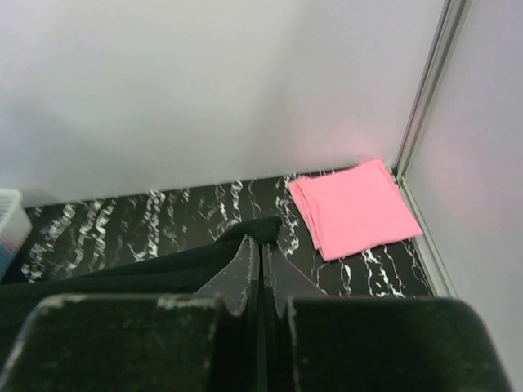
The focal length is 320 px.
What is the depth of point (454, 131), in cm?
57.8
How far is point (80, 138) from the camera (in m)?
0.691
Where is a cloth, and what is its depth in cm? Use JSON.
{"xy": [355, 211], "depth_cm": 72.3}
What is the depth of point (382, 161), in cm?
80.8
